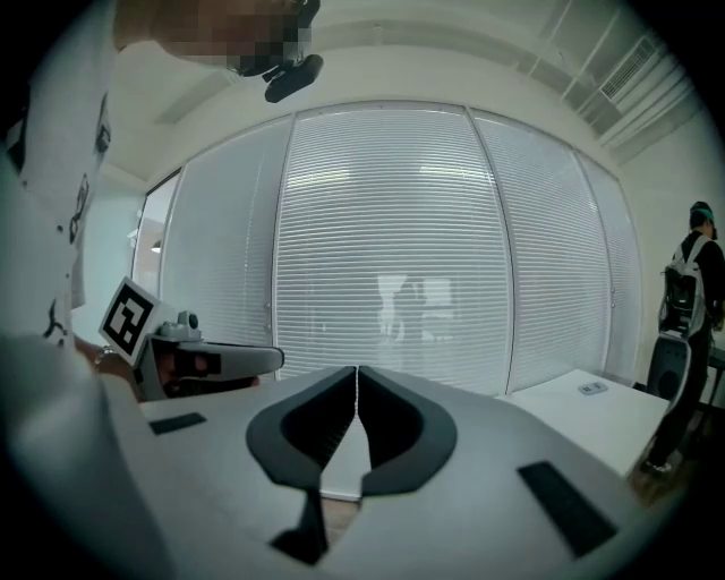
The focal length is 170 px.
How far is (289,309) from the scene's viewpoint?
712 mm

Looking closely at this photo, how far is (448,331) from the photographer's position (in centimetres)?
64.8

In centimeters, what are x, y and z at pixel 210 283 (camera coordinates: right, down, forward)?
(-84.0, -1.4, 75.3)

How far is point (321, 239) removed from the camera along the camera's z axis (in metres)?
0.713

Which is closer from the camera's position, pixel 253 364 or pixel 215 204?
pixel 253 364

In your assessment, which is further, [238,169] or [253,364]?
[238,169]

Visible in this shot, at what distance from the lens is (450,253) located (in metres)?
0.659

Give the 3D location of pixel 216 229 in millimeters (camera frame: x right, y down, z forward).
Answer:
(-832, -324, 770)

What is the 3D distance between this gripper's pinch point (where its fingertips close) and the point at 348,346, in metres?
0.613

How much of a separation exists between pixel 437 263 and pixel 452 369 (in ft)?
1.498

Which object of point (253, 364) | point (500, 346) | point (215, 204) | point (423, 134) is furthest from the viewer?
point (215, 204)

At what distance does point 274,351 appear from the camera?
0.531 feet

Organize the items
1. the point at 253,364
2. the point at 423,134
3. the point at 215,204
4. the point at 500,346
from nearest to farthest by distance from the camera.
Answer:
1. the point at 253,364
2. the point at 500,346
3. the point at 423,134
4. the point at 215,204

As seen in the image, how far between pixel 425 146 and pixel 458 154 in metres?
0.172

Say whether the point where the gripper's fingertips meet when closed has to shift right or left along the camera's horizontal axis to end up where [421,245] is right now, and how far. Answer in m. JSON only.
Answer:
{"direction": "right", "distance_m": 0.249}

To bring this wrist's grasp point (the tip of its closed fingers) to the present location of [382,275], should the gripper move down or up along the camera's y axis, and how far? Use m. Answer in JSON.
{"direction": "up", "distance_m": 0.095}

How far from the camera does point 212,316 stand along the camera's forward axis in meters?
0.740

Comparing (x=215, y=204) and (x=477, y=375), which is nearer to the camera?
(x=477, y=375)

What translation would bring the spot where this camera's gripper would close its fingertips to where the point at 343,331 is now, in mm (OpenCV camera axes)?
(-73, 133, 583)

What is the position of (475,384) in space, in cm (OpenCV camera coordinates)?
(49.6, 43.6, 61.6)

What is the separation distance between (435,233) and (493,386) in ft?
2.436

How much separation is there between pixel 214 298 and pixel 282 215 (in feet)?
1.889

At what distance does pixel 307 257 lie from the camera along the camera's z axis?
0.715 m

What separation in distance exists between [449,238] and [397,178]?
357 millimetres

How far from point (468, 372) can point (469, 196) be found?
785mm

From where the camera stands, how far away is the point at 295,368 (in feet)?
2.282

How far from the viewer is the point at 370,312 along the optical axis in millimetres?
684
